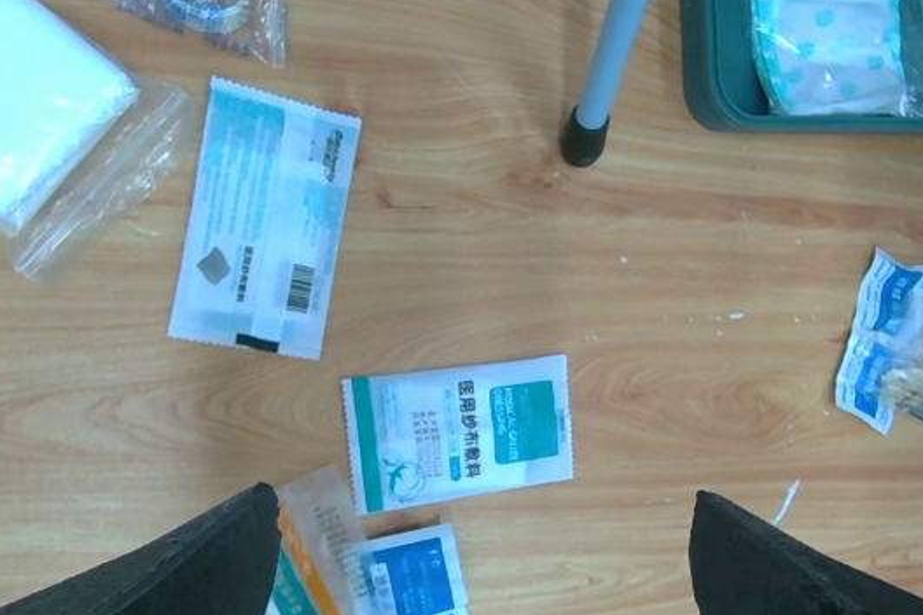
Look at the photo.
- Which image half, left or right, should the arm drop a lid in so it is on the other side from the part of the dark green compartment tray located at <722, 105>?
= left
- Suppose a robot must pull the dark green compartment tray located at <722, 105>, not push it, so it lines up with the image centre. Which side of the dark green compartment tray located at <722, 105> should the gripper hold, left or right?
= left
